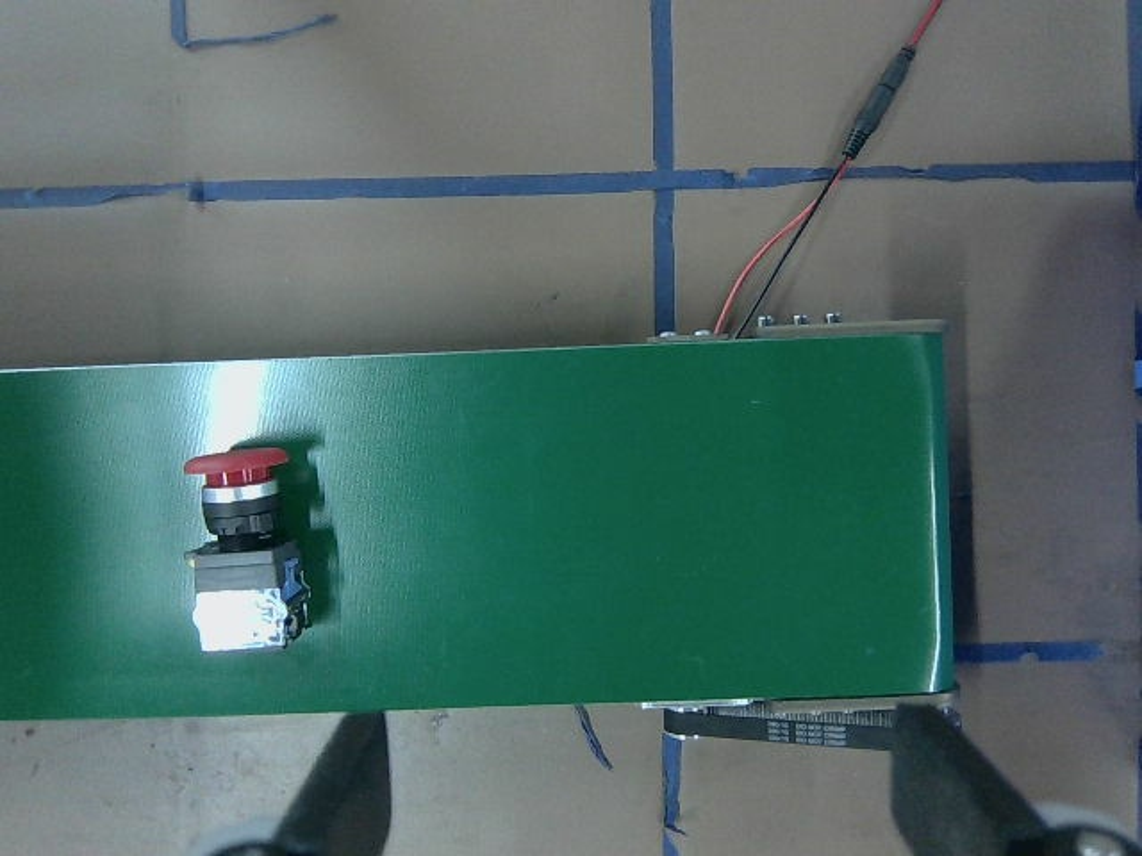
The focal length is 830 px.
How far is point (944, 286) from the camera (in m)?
0.41
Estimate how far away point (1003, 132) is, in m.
0.41
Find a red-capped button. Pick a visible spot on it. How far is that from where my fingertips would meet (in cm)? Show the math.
Where the fingertips would meet: at (635, 726), depth ~ 16.0 cm
Red-capped button: at (236, 468), depth ~ 33.6 cm
Forward = object depth - fingertip depth = 33.6 - 16.0 = 17.6 cm
Right of the fingertips ~ -14.8 cm
Down from the fingertips ~ -4.1 cm
Straight-line distance = sqrt(forward**2 + right**2 + down**2) = sqrt(17.6**2 + (-14.8)**2 + (-4.1)**2) = 23.4 cm
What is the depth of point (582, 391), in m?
0.34
